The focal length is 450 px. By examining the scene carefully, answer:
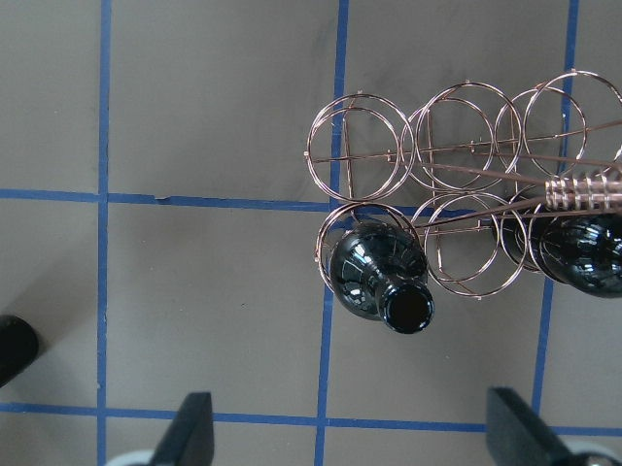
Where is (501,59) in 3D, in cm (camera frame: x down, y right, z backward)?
(-17.7, 19.2, -46.5)

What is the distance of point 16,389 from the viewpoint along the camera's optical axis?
0.496 metres

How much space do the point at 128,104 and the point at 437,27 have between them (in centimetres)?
32.9

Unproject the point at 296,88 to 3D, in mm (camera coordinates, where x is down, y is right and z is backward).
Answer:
(-147, -21, -467)

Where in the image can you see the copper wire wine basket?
(458, 147)

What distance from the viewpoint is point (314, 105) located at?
468 mm

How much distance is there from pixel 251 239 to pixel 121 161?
0.518ft

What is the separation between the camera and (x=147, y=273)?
19.06 inches

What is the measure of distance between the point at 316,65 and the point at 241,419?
0.393 metres

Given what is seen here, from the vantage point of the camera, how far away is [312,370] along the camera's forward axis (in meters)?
0.496

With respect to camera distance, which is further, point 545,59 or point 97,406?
point 97,406

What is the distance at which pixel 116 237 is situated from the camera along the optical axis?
480 millimetres

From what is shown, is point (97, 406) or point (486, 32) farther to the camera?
point (97, 406)

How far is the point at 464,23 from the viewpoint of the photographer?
46.1 centimetres

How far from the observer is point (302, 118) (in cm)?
47.0

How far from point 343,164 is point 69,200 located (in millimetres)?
293

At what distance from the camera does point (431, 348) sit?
1.622 feet
